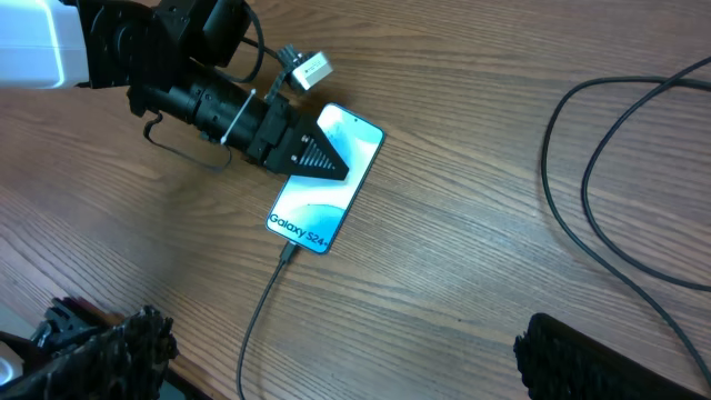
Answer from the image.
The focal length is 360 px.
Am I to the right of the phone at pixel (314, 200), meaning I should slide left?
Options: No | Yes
Yes
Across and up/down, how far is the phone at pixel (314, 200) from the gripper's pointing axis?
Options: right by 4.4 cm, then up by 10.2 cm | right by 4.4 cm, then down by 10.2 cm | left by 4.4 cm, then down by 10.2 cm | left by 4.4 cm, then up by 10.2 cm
left by 4.4 cm, then down by 10.2 cm
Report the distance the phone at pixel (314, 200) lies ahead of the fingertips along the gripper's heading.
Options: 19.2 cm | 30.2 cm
30.2 cm
